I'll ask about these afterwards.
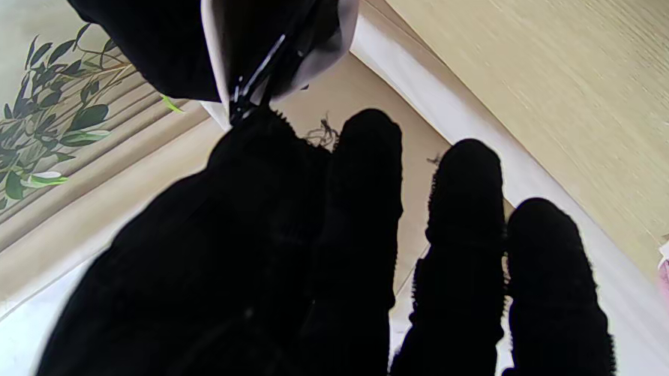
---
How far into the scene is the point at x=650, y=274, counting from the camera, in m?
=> about 0.433 m
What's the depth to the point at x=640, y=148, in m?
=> about 0.338 m
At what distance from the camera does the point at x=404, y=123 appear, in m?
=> about 0.527 m
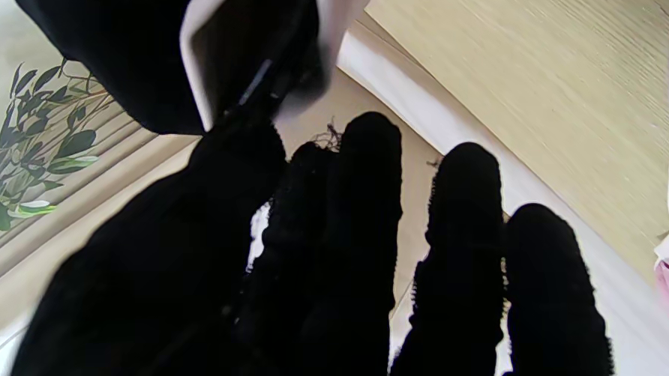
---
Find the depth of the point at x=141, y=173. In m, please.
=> about 0.546 m
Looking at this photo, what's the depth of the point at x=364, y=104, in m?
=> about 0.547 m
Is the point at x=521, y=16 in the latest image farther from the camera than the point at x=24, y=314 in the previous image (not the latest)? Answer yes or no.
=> no
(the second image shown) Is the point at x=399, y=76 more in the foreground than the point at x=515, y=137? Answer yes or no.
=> no
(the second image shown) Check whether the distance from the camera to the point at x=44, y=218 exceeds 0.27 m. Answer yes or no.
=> yes
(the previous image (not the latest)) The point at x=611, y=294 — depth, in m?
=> about 0.445 m
